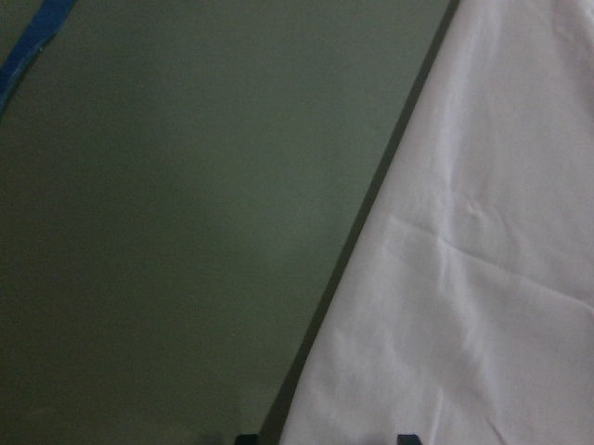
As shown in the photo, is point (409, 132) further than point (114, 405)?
Yes

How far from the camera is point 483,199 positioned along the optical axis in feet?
0.62

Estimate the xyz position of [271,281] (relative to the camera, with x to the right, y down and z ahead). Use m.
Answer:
(-0.010, 0.023, 0.173)

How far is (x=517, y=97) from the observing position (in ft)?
0.64

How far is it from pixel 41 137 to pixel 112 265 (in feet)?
0.18

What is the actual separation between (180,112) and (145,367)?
100 mm

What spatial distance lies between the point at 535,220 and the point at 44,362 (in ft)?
0.69

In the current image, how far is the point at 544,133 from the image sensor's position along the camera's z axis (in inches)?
7.70

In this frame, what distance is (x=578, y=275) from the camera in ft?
0.64

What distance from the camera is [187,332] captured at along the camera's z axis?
0.547 ft

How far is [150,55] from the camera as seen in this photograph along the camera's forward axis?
17.2cm

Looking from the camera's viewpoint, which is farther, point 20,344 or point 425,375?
point 425,375

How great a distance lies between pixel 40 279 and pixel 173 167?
64 millimetres

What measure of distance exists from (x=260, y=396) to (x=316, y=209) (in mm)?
78

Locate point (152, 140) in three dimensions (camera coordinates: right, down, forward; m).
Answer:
(-0.057, -0.033, 0.170)

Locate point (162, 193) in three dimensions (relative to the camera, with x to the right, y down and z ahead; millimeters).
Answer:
(-53, -12, 169)

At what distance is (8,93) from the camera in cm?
16.2

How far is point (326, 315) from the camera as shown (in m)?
0.17

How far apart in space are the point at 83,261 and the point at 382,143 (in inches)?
5.07

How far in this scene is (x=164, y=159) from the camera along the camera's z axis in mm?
170

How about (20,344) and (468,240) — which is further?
(468,240)
